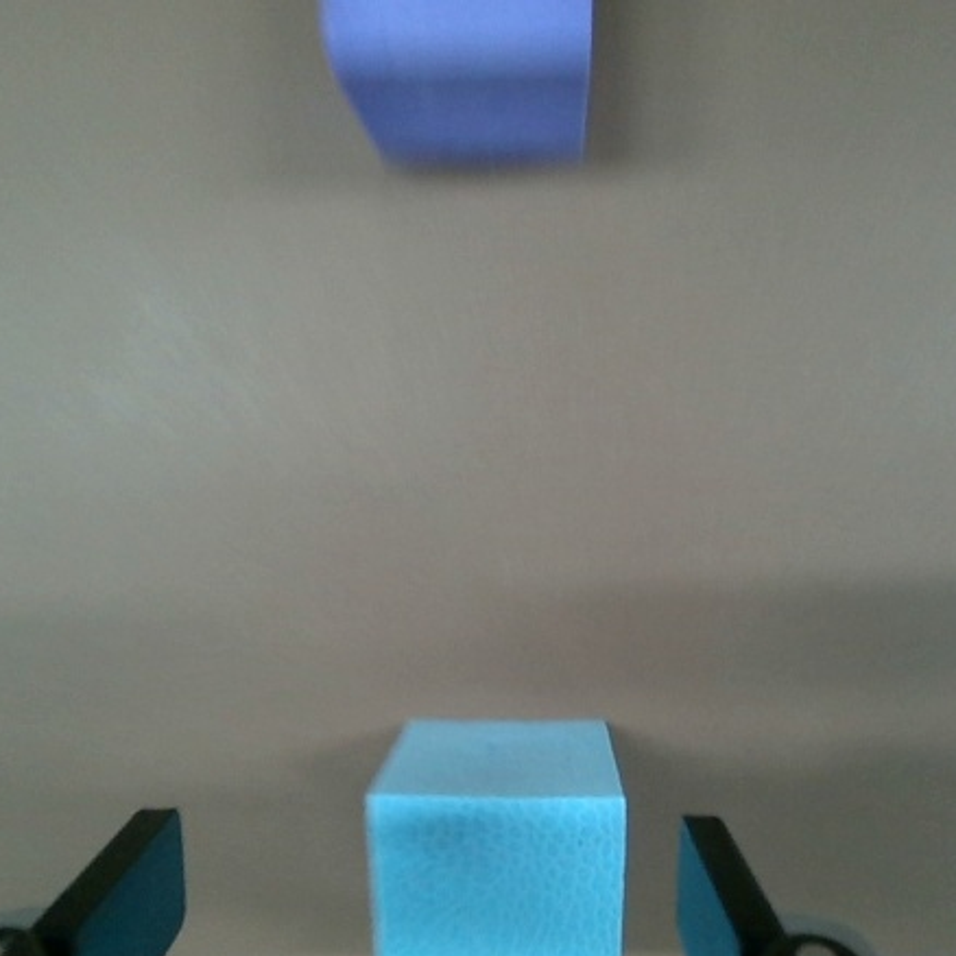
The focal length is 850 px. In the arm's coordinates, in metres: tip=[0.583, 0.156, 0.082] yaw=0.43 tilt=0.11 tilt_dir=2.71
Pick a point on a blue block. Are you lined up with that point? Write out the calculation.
Blue block: pixel (500, 880)
Where the gripper would land: (458, 771)
Gap right in the picture ≈ 0.011 m
Gap up in the picture ≈ -0.022 m
Picture right, in the arm's axes = (cos(yaw), sin(yaw)) = (cos(0.43), sin(0.43)) = (0.909, 0.417)
Picture up, in the arm's axes = (-sin(yaw), cos(yaw)) = (-0.417, 0.909)
Move = gap right × picture right + gap up × picture up = 0.011 × (0.909, 0.417) + (-0.022) × (-0.417, 0.909) = (0.019, -0.015) m
Goal = tip + move = (0.583, 0.156) + (0.019, -0.015) = (0.602, 0.141) m
Length of the move = √(0.019² + (-0.015)²) = 0.024 m
Lined up (within 0.02 m)? 0.024 ≥ 0.02, so no
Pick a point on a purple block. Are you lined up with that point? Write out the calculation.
Purple block: pixel (459, 77)
Where the gripper would land: (458, 771)
Gap right in the picture ≈ 0.003 m
Gap up in the picture ≈ 0.162 m
Picture right, in the arm's axes = (cos(yaw), sin(yaw)) = (cos(0.43), sin(0.43)) = (0.909, 0.417)
Picture up, in the arm's axes = (-sin(yaw), cos(yaw)) = (-0.417, 0.909)
Move = gap right × picture right + gap up × picture up = 0.003 × (0.909, 0.417) + 0.162 × (-0.417, 0.909) = (-0.065, 0.149) m
Goal = tip + move = (0.583, 0.156) + (-0.065, 0.149) = (0.518, 0.305) m
Length of the move = √((-0.065)² + 0.149²) = 0.163 m
Lined up (within 0.02 m)? 0.163 ≥ 0.02, so no
